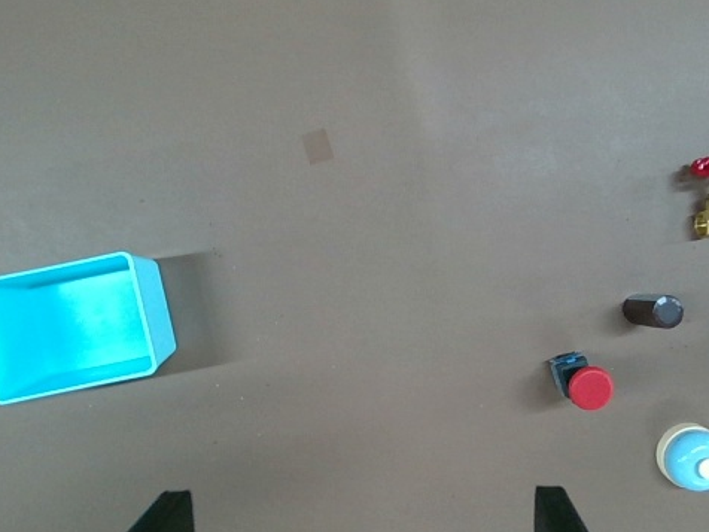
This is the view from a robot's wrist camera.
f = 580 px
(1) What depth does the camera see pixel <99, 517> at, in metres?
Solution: roughly 0.590 metres
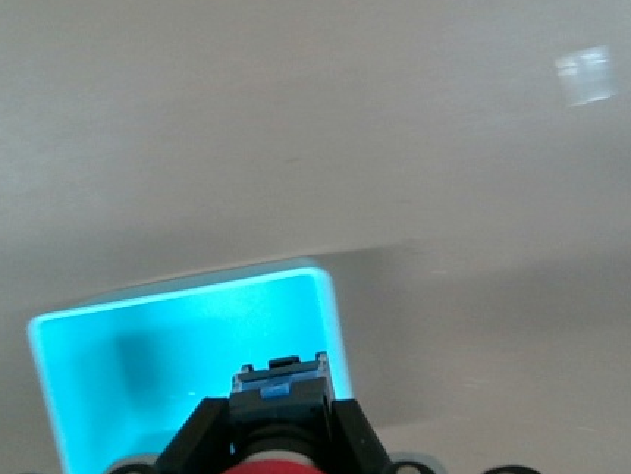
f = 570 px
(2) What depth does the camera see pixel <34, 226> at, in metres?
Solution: roughly 0.334 metres
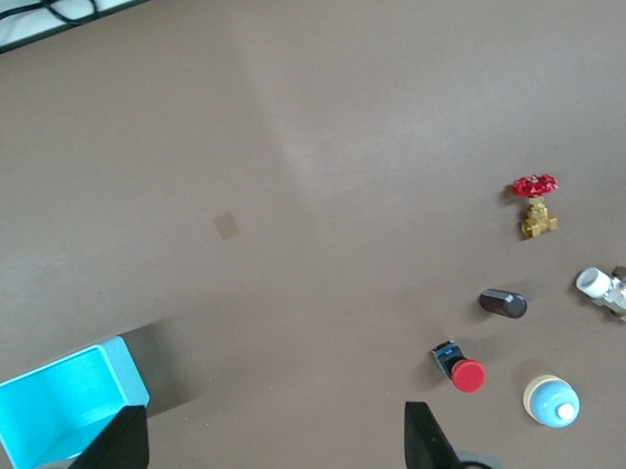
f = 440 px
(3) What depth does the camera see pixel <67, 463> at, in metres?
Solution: roughly 0.513 metres
